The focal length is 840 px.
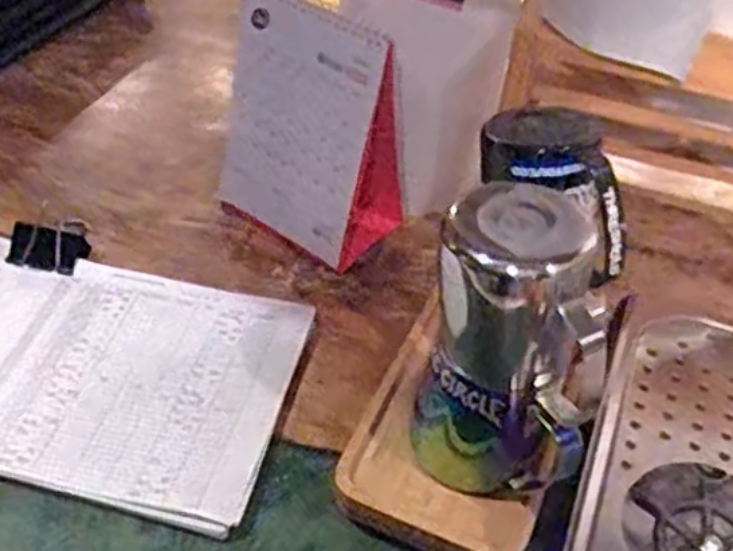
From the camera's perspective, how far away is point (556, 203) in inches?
20.59

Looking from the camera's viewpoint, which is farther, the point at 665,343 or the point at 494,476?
the point at 665,343

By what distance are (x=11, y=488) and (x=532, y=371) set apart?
1.230ft

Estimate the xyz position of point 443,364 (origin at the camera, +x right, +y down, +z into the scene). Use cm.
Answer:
(4.8, 5.6, 52.3)

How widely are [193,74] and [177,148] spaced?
0.099m

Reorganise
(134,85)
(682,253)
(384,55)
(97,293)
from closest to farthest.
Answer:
1. (384,55)
2. (97,293)
3. (682,253)
4. (134,85)

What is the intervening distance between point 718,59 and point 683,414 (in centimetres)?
25.5

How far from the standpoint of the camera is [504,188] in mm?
519

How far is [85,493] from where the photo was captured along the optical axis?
57.9 centimetres

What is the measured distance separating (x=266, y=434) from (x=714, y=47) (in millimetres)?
424

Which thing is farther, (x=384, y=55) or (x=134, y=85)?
(x=134, y=85)

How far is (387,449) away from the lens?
586 millimetres

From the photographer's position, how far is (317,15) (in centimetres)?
66.7

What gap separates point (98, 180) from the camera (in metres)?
0.847

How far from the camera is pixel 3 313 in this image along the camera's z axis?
0.688 meters

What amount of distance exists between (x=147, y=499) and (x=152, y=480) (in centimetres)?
1.4

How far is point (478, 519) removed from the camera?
0.554 metres

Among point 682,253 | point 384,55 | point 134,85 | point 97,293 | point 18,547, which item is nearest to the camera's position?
point 18,547

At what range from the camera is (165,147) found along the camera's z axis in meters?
0.906

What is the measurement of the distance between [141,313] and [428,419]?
0.266 meters

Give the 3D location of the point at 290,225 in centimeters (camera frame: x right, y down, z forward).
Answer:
(-6.8, -4.5, 75.4)

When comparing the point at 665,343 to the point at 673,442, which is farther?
the point at 665,343

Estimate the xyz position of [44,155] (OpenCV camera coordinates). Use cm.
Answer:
(-33.1, -12.3, 86.2)
